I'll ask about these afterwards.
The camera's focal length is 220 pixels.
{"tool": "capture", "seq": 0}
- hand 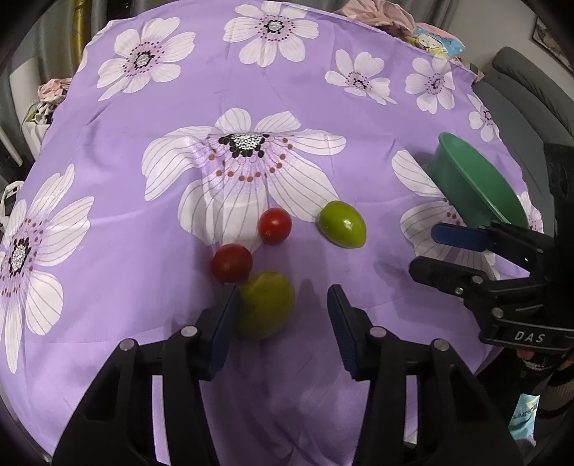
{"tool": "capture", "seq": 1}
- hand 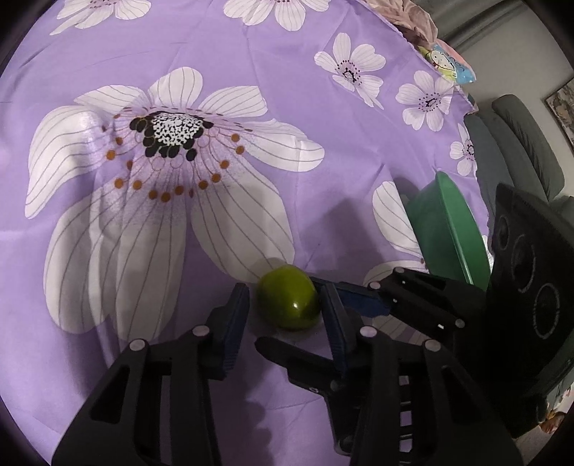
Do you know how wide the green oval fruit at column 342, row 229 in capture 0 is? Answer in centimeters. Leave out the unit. 4.6
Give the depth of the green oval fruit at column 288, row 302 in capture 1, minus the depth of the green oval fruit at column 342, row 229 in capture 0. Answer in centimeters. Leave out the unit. -6.4
